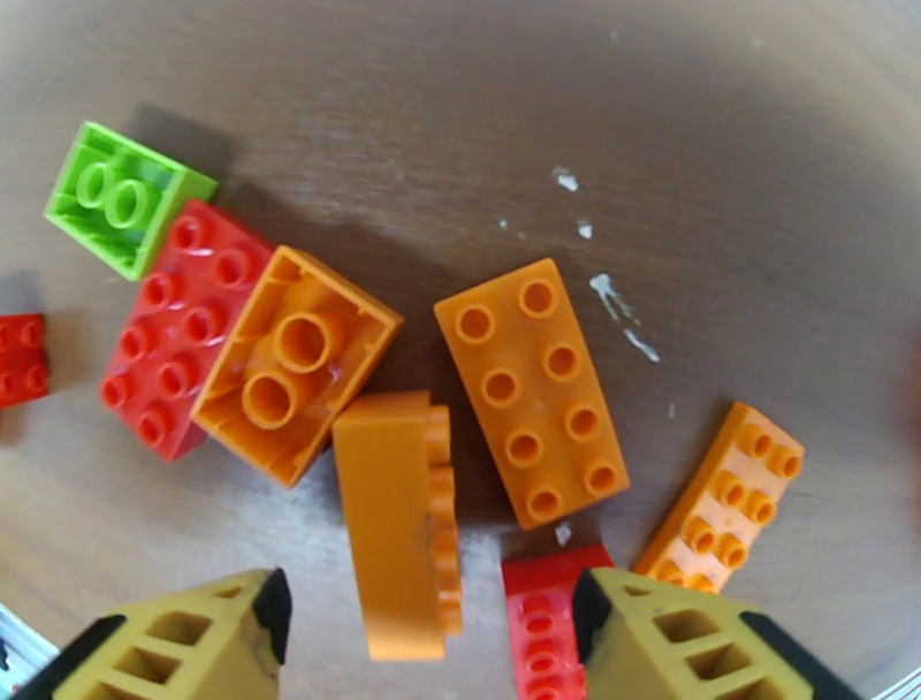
[request] Which direction of camera yaw, right or left, would take the green lego at <120, 195> farther from the middle of the image?
[reply] right
[request] In the picture, if the orange brick at <512, 334> slid a little to the left, would the sideways gap between the orange brick at <512, 334> and the green lego at <120, 195> widen?
[reply] no
